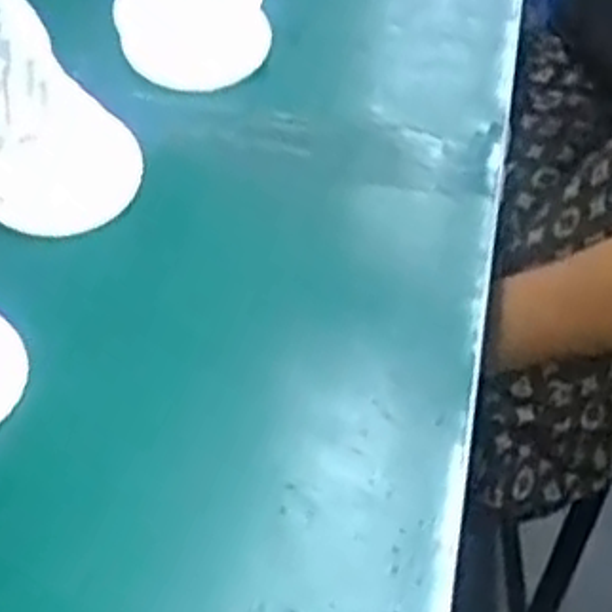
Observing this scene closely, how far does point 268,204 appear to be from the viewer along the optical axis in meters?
0.461

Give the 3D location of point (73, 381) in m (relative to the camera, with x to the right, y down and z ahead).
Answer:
(-0.075, 0.024, 0.400)

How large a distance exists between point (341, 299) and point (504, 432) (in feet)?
1.014

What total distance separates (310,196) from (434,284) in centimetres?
6.7

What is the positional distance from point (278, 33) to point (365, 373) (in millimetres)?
187

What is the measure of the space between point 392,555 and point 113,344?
12.0 cm

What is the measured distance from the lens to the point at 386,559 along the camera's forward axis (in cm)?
35.5

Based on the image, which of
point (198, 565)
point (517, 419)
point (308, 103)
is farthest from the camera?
point (517, 419)

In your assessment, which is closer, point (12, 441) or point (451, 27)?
point (12, 441)

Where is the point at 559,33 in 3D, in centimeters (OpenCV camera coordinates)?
(17.8, -19.2, 84.5)

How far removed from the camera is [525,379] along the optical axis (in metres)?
0.704

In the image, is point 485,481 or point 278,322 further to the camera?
point 485,481

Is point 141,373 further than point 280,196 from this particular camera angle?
No

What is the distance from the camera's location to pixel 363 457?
37.9cm

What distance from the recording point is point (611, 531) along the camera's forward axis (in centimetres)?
123.6

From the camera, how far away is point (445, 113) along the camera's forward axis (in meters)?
0.506

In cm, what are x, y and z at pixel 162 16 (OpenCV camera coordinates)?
(-6.1, -12.4, 51.7)

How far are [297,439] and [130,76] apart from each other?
0.197 meters

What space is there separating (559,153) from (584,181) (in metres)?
0.075

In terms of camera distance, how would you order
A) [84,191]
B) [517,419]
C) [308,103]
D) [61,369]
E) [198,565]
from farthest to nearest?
[517,419], [308,103], [84,191], [61,369], [198,565]

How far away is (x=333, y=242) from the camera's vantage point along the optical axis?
447 millimetres

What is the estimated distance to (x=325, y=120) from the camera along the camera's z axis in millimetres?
499

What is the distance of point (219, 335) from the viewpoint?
41.8cm
